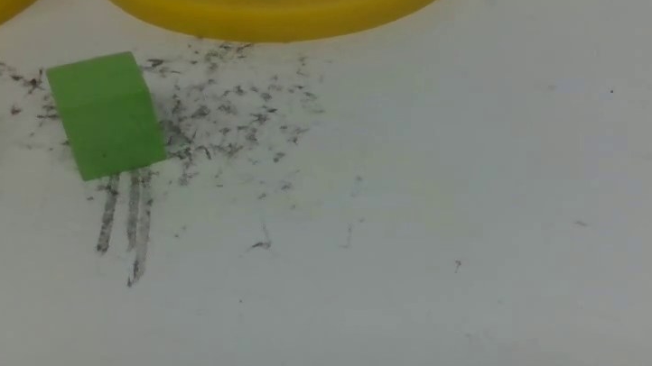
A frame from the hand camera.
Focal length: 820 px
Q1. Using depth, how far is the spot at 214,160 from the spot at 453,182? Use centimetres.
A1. 9cm.

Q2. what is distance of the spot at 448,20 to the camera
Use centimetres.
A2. 36cm.

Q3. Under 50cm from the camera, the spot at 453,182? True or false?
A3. True.

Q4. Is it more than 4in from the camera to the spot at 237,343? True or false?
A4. True.

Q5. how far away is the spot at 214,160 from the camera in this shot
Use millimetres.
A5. 304mm.

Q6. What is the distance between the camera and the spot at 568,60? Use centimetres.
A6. 34cm.

